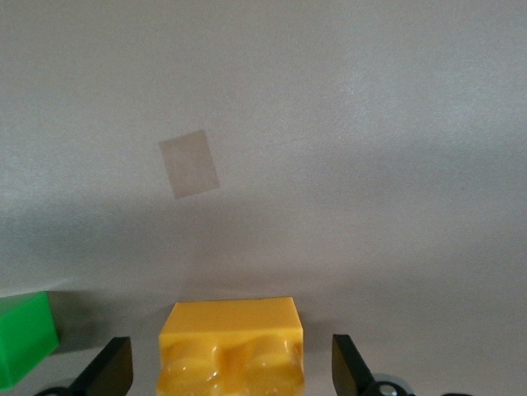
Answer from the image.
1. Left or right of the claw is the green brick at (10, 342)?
left
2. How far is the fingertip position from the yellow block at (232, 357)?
around 0.021m
